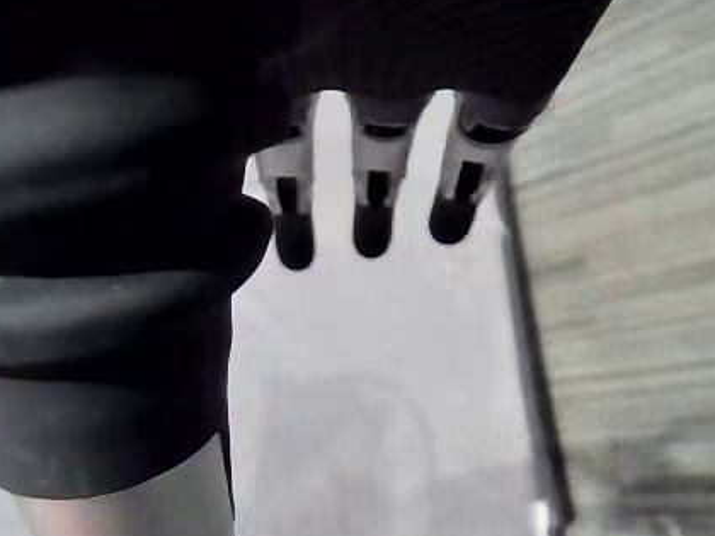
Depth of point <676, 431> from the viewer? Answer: 485 millimeters.
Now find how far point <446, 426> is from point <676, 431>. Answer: 255 millimeters.
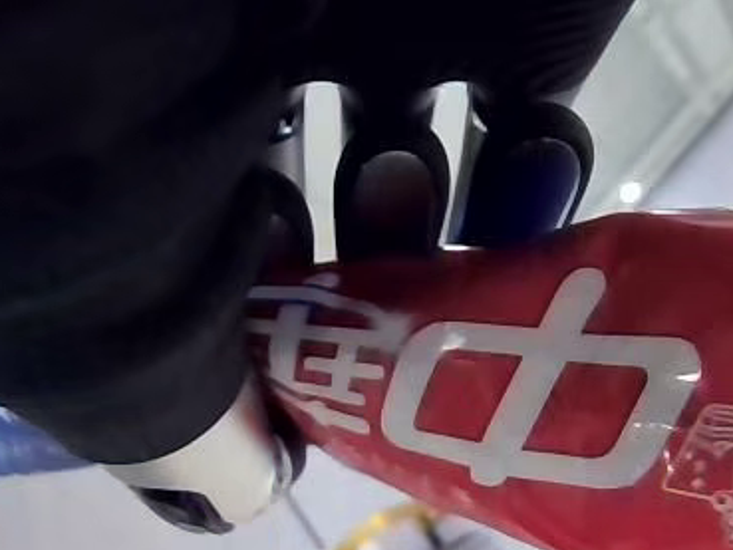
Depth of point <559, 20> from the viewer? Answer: 67 millimeters.
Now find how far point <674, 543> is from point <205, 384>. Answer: 57 millimeters.
